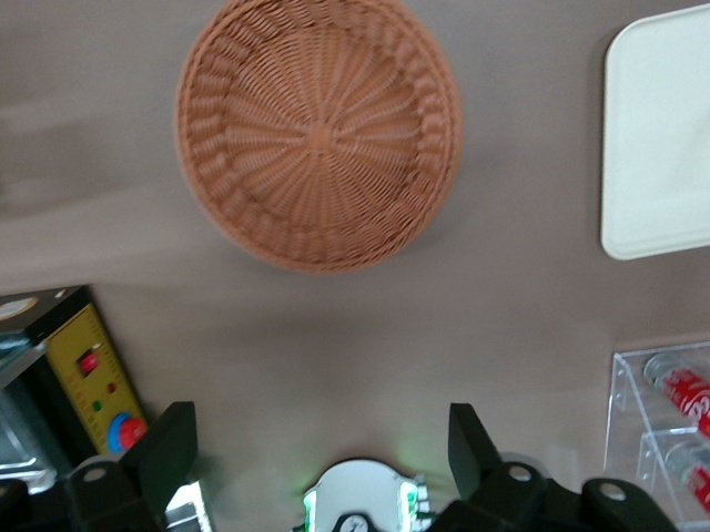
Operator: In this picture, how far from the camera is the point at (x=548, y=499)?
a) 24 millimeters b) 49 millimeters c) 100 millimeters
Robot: c
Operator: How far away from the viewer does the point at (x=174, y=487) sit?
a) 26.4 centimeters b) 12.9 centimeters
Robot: b
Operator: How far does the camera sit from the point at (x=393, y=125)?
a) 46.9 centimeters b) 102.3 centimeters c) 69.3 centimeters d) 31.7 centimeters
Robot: a
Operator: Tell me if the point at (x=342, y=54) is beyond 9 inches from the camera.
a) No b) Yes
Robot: b
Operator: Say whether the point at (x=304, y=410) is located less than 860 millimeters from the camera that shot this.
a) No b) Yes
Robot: b
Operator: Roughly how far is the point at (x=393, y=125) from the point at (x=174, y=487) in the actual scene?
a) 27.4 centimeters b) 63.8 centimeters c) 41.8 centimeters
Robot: c
